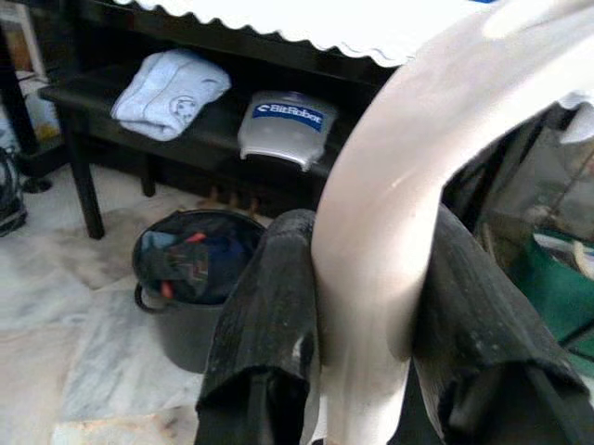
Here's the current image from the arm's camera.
Seen from the camera, of point (62, 311) and point (393, 252) the further one is point (62, 311).
Seen from the camera, of point (243, 250) and point (388, 37) the further one is point (243, 250).
Seen from the camera, of point (139, 426) and point (297, 295) the further one is point (139, 426).
The range from the camera to point (146, 124) is 76 cm.
